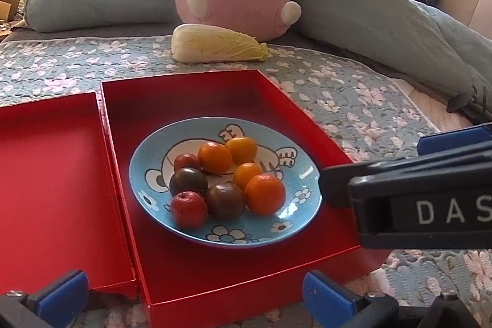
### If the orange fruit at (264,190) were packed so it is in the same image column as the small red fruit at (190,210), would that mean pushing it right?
no

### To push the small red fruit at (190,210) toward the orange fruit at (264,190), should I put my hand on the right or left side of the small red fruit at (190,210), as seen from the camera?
left

